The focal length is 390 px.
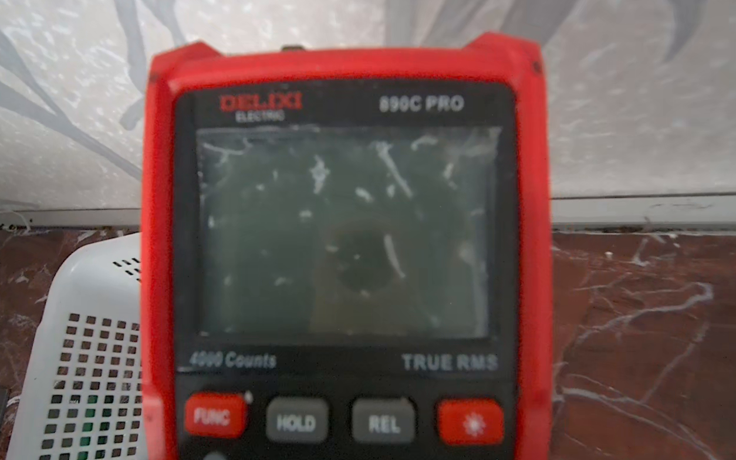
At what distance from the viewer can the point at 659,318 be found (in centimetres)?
29.3

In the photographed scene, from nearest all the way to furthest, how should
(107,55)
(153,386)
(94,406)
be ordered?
1. (153,386)
2. (107,55)
3. (94,406)

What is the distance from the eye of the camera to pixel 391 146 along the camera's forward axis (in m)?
0.077

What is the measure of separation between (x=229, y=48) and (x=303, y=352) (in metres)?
0.229

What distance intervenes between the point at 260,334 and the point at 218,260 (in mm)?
16

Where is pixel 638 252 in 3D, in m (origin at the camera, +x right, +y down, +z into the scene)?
(0.200, 0.016, 0.311)

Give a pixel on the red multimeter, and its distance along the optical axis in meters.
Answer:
(345, 233), 0.076 meters

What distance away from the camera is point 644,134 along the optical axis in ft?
0.929

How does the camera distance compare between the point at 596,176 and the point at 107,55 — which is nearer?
the point at 107,55

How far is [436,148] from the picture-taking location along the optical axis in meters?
0.077

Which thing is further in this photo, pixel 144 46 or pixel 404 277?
pixel 144 46

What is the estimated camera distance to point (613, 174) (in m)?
0.327

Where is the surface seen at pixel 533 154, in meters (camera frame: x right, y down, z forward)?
(0.030, -0.013, 0.075)

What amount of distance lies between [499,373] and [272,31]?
223 mm

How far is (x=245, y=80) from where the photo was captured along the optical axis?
0.077 meters

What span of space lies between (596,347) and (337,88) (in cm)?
29.6

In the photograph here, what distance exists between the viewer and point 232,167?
0.249 feet

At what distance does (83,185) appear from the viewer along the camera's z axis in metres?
0.457
